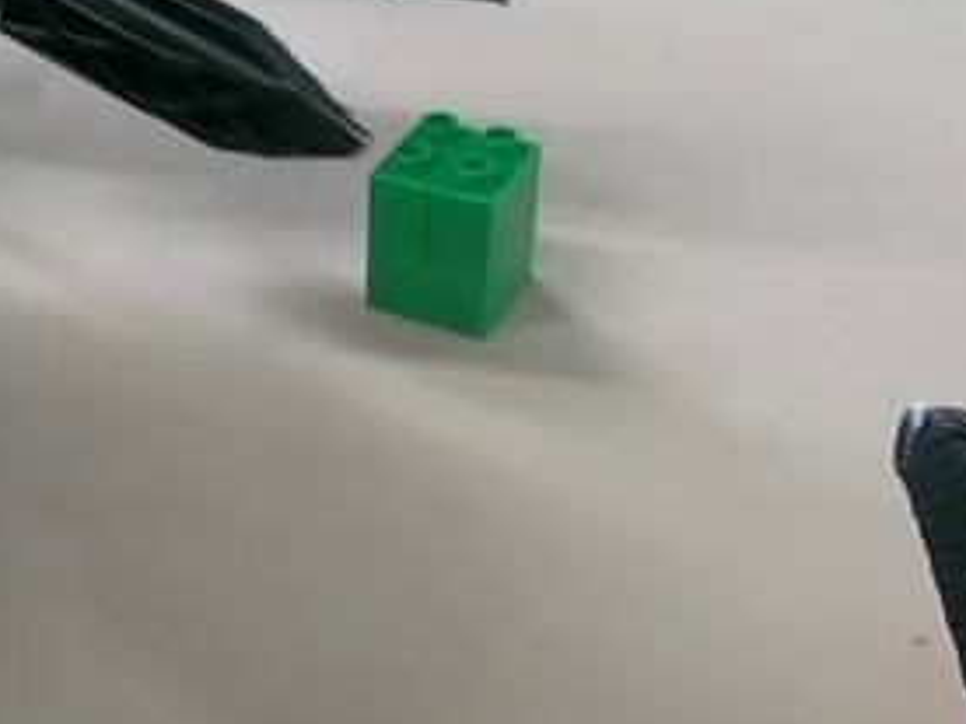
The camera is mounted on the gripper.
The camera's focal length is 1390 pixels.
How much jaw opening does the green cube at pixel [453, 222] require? Approx. 3.9cm.
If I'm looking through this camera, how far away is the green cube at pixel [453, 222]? Approx. 29.3cm.
